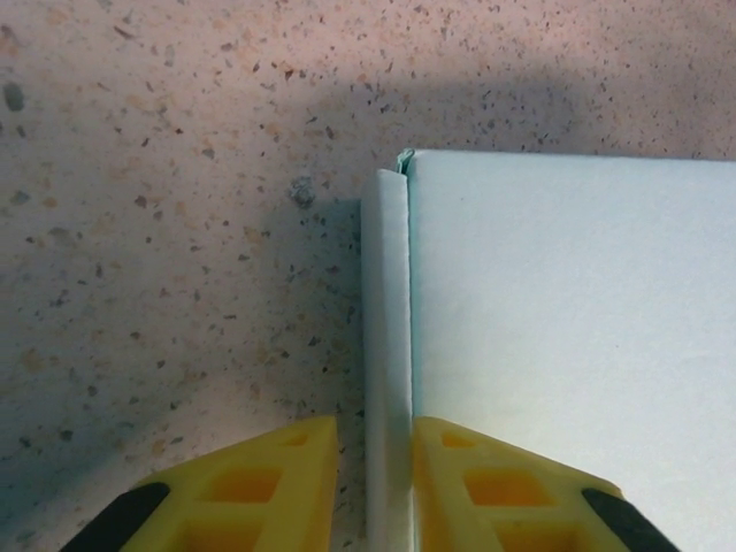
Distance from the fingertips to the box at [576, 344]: 2.3 inches.
